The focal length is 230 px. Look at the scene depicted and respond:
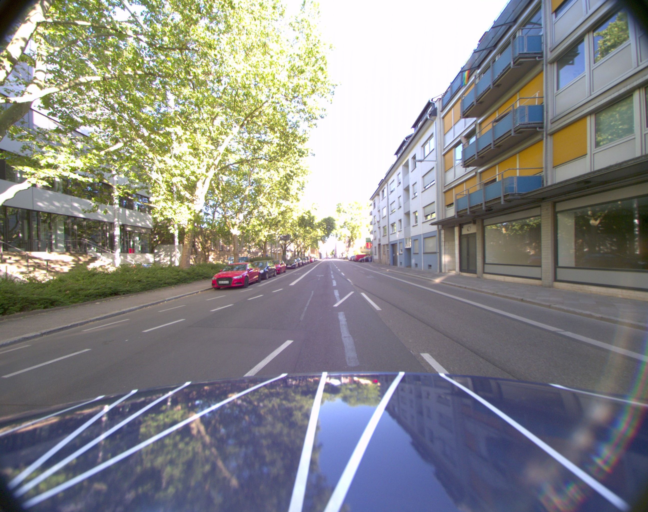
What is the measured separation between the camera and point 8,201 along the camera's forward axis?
660cm

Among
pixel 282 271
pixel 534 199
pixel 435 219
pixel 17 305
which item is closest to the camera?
pixel 17 305

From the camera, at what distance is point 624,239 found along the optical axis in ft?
41.6

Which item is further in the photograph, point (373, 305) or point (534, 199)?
point (534, 199)

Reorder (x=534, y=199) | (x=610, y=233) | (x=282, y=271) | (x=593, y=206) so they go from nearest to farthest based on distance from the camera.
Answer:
(x=593, y=206) < (x=534, y=199) < (x=610, y=233) < (x=282, y=271)

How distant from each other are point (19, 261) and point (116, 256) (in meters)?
6.71

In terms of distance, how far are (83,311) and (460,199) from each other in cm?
1700

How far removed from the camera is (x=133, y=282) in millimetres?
10625

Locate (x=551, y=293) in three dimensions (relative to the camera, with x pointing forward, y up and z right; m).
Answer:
(8.46, -1.31, 8.42)

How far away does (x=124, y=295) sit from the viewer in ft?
32.0

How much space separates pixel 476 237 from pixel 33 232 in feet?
101

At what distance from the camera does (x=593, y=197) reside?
24.5 feet

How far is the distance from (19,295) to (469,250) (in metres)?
19.5

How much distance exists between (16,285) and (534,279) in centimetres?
1904

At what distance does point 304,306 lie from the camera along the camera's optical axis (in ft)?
25.5

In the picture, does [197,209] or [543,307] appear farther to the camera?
[197,209]

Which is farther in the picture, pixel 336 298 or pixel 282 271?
pixel 282 271

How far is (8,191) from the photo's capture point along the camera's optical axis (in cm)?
668

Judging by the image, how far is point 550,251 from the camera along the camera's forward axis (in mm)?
8897

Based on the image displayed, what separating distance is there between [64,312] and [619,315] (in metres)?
15.9

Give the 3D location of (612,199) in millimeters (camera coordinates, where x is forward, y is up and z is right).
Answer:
(7002, 1816, 8853)

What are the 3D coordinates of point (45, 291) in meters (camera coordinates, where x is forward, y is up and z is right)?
(8.17, -1.17, -10.04)

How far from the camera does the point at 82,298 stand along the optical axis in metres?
8.12
